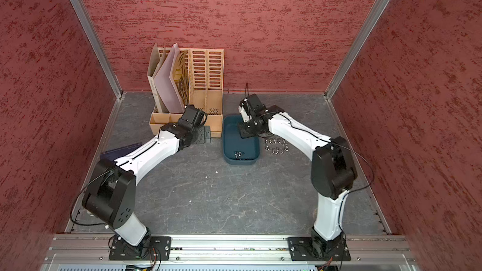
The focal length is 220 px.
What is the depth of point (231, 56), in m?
1.086
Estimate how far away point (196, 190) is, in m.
0.891
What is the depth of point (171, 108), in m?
1.015
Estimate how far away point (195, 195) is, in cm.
87.7
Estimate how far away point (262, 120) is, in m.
0.691
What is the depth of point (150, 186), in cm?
89.7
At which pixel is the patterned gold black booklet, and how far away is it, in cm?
(181, 77), 102.2 cm
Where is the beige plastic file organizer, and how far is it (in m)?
(198, 75), 1.174 m
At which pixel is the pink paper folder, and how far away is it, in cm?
(171, 97), 102.4 cm
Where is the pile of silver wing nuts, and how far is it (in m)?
(237, 154), 0.978 m
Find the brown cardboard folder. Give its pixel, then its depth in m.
(156, 59), 0.985 m
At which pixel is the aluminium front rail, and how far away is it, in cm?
(185, 248), 76.8 cm
